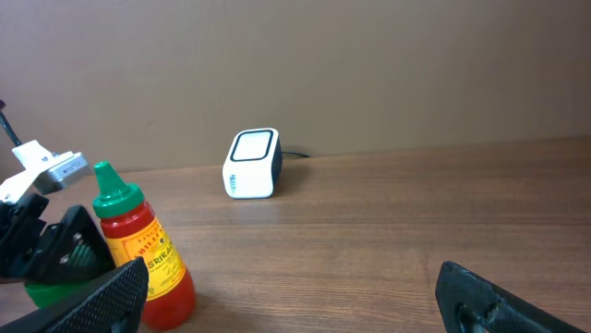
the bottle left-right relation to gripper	Left
